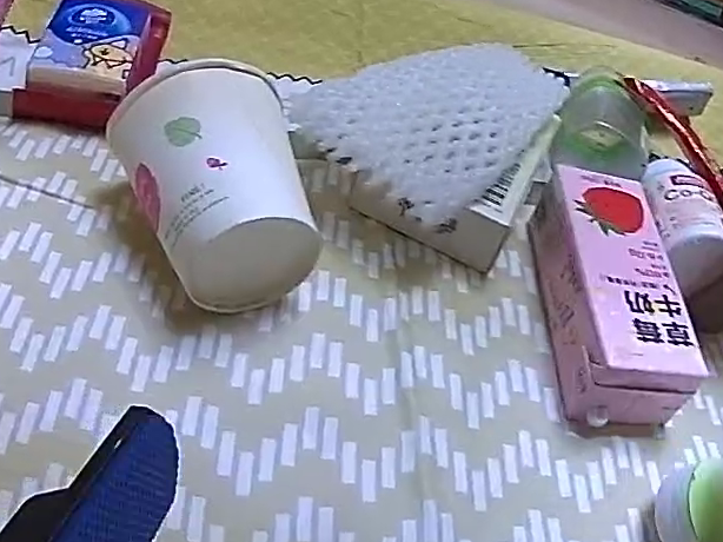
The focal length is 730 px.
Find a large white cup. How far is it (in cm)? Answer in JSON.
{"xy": [203, 141], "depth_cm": 26.0}
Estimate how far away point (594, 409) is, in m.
0.28
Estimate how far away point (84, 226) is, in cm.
27.6
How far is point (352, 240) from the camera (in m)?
0.32
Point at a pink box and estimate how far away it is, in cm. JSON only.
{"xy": [621, 328], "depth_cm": 28.3}
